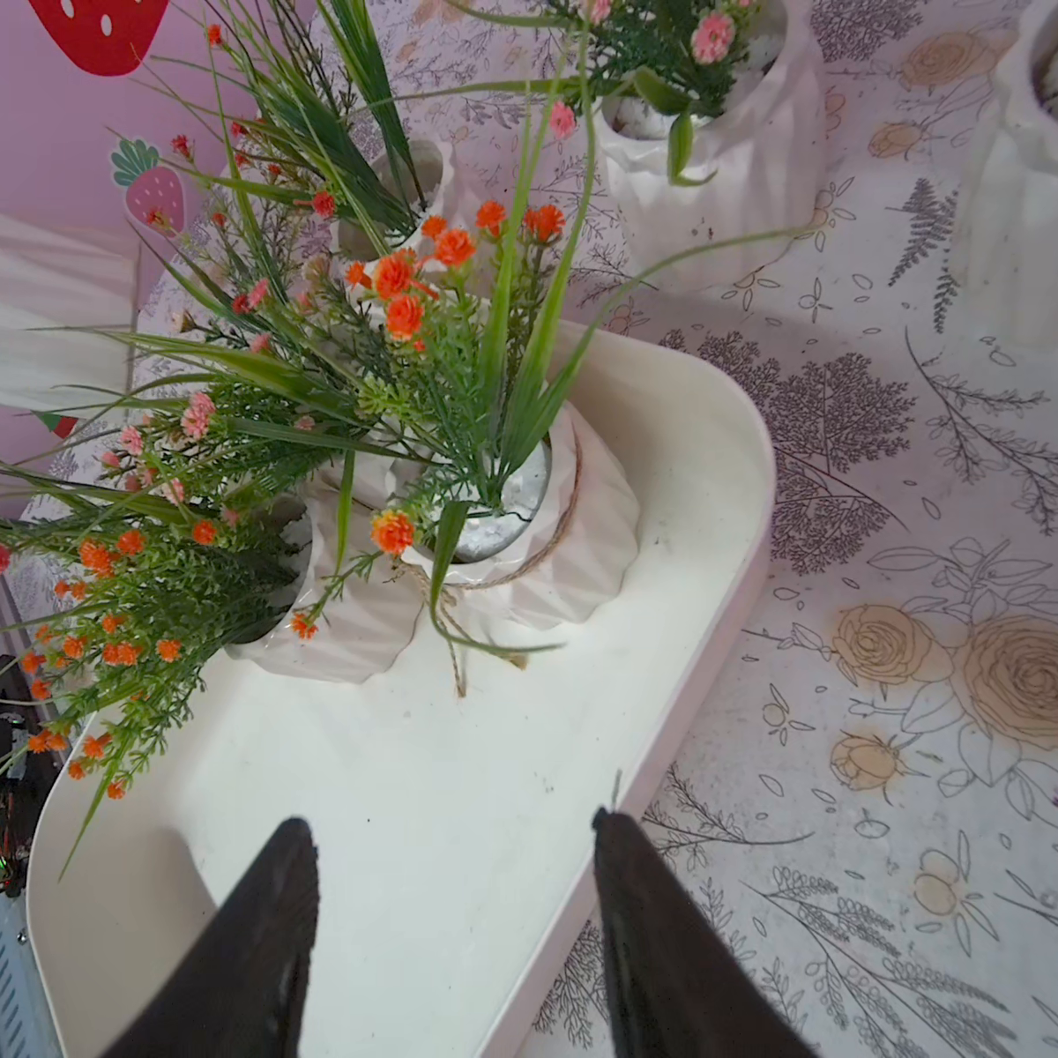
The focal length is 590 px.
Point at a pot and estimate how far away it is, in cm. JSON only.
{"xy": [11, 277], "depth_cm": 24.3}
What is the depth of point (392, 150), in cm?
30.4
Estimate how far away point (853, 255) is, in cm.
26.4
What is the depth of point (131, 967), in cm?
31.1
